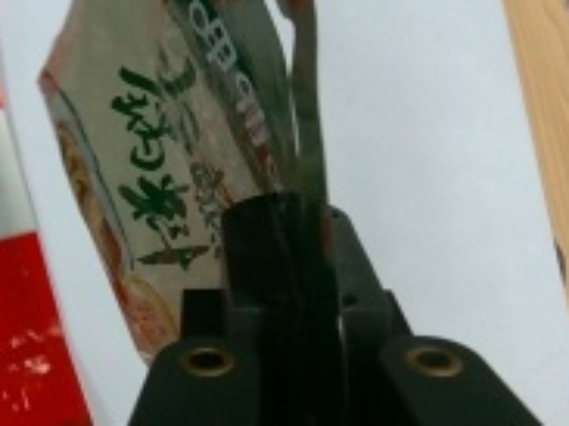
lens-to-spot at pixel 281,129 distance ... 9.5 cm.
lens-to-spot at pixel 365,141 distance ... 39.6 cm.
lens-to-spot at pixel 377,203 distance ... 39.6 cm.
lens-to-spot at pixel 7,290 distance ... 29.4 cm.
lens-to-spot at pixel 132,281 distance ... 17.9 cm.
